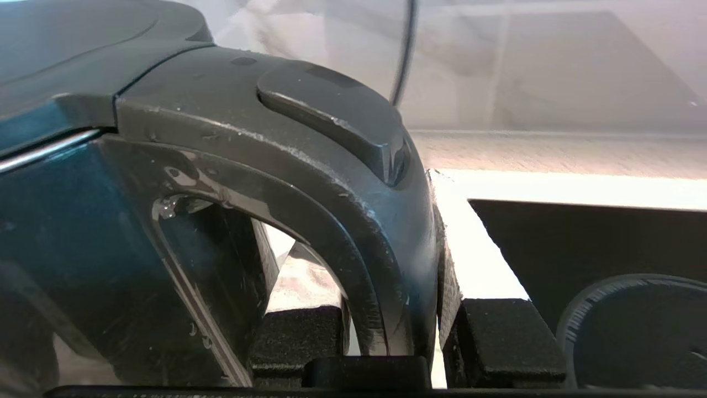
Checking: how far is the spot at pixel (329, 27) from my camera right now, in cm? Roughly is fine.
35 cm

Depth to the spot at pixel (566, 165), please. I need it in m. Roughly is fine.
0.39 m

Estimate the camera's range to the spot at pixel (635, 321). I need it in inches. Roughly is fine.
11 in

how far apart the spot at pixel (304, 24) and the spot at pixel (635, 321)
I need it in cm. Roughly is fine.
39 cm

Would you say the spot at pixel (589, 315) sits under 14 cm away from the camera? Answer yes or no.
no

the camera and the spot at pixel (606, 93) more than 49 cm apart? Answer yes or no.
no

